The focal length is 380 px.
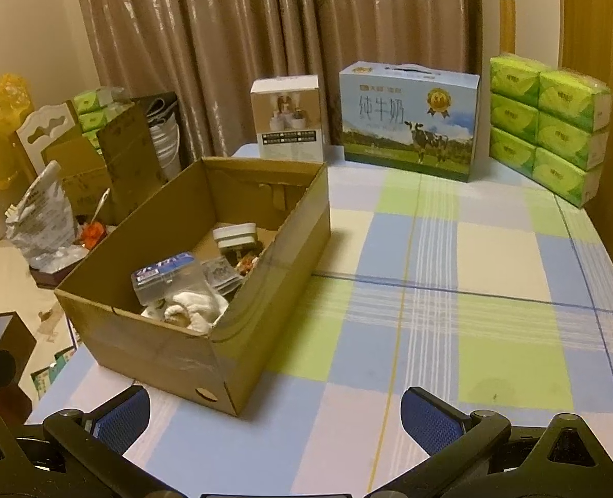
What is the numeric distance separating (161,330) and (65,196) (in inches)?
42.24

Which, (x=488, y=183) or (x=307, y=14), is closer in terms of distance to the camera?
(x=488, y=183)

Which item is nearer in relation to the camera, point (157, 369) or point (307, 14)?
point (157, 369)

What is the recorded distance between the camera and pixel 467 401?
365mm

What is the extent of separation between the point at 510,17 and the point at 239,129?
52.26 inches

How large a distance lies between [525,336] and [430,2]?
4.718ft

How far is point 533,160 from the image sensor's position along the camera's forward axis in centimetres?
71.5

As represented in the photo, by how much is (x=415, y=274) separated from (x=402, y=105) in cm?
36.2

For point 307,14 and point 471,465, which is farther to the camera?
point 307,14

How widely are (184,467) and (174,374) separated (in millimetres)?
96

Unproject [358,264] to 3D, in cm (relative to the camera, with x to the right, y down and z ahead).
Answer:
(7.6, 2.2, 56.2)

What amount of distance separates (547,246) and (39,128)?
5.554 feet

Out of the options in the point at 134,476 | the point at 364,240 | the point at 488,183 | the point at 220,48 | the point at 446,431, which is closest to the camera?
the point at 134,476

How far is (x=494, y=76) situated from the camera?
0.707 meters

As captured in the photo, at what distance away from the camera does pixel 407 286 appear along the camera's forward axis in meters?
0.516

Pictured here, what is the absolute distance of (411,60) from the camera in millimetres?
1444

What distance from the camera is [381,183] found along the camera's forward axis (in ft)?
2.463

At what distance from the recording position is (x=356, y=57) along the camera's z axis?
1495 mm

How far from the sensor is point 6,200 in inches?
51.10

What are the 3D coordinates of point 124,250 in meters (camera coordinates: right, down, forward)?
(-0.236, -0.003, 0.465)

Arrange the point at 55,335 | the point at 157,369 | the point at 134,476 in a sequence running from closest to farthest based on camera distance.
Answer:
1. the point at 134,476
2. the point at 157,369
3. the point at 55,335

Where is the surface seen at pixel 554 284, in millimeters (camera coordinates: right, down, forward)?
(376, 41, 493)

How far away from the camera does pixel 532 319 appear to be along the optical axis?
0.447 m
